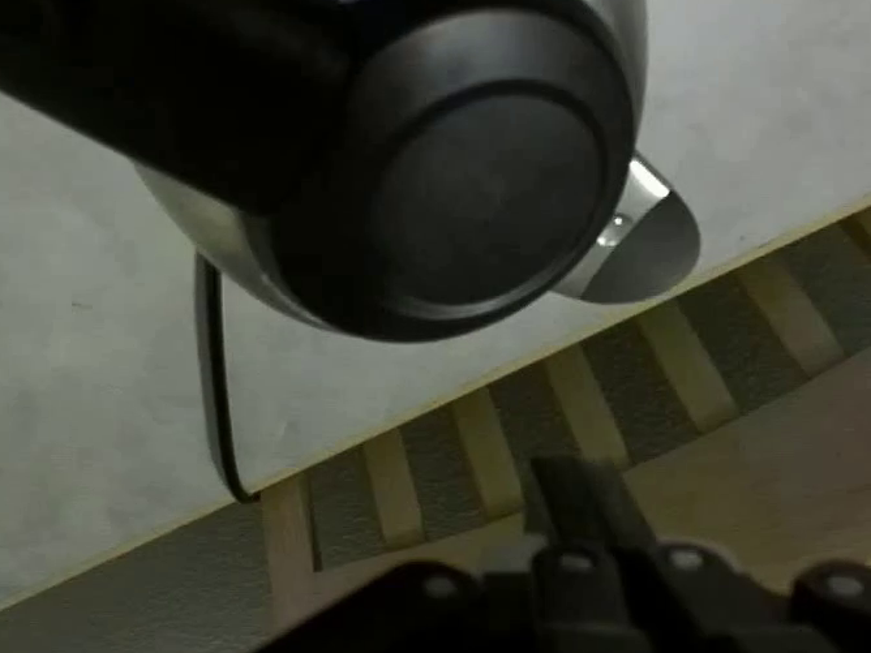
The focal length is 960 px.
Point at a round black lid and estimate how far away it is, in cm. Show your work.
Pixel: (449, 213)
Endpoints: (371, 337), (557, 19)
Size in pixels = sqrt((557 - 371)**2 + (337 - 19)**2) = 368 px
Real size ~ 7.8 cm
Distance from the camera = focal length * real size / size in pixels = 960 * 7.8 / 368 = 20.3 cm
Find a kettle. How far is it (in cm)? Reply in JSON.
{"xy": [361, 95], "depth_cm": 17.4}
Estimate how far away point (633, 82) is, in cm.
20.3
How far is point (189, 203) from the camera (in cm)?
21.6
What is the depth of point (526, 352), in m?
0.528
